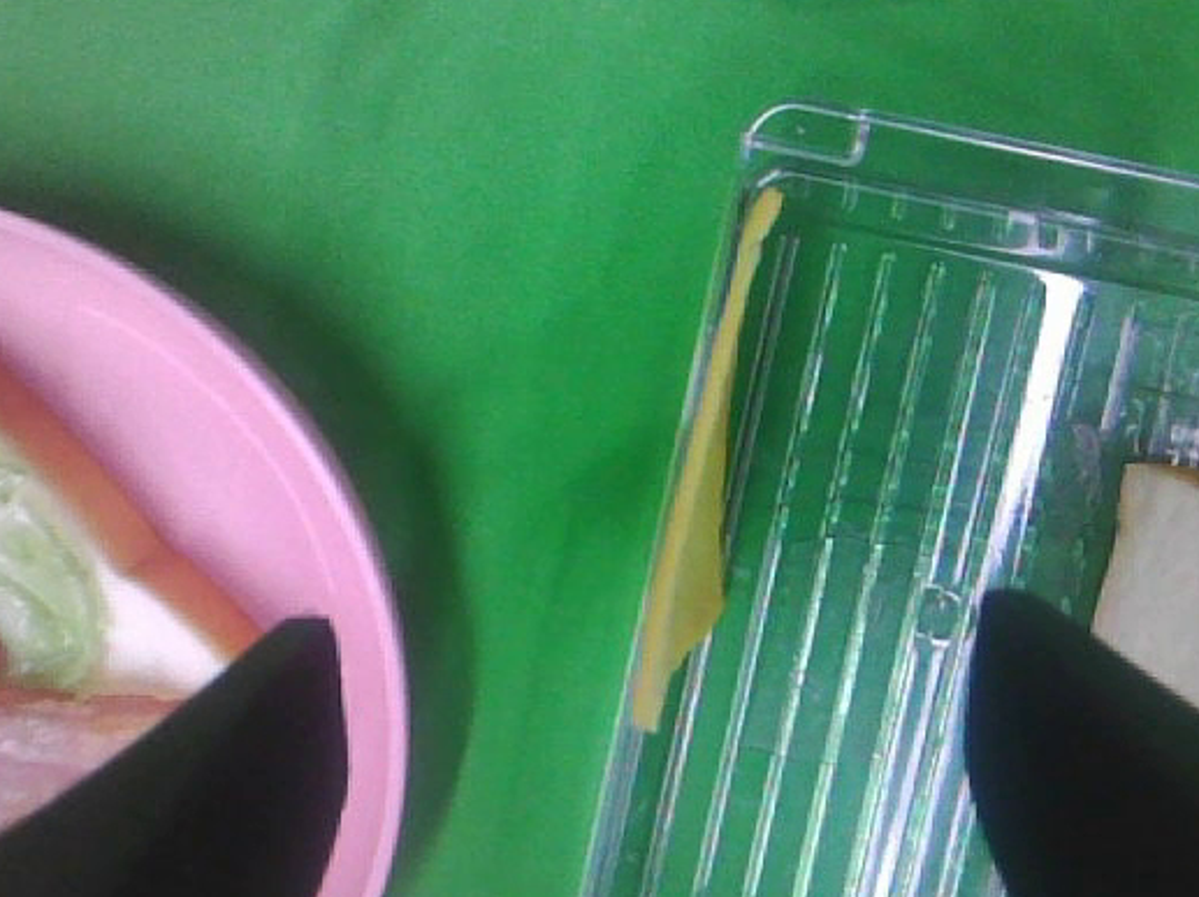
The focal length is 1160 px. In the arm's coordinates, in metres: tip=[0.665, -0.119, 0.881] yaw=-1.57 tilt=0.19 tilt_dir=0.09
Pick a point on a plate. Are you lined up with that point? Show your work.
Plate: at (228, 464)
Going straight down, the gripper lands at: (634, 420)
Gap right in the picture ≈ -0.085 m
Gap up in the picture ≈ -0.008 m
Picture right, in the arm's axes = (cos(yaw), sin(yaw)) = (cos(-1.57), sin(-1.57)) = (0.001, -1.000)
Picture up, in the arm's axes = (-sin(yaw), cos(yaw)) = (1.000, 0.001)
Move = gap right × picture right + gap up × picture up = -0.085 × (0.001, -1.000) + (-0.008) × (1.000, 0.001) = (-0.008, 0.085) m
Target = tip + move = (0.665, -0.119) + (-0.008, 0.085) = (0.657, -0.034) m
Length of the move = √((-0.008)² + 0.085²) = 0.085 m
Lined up (within 0.02 m)? 0.085 ≥ 0.02, so no
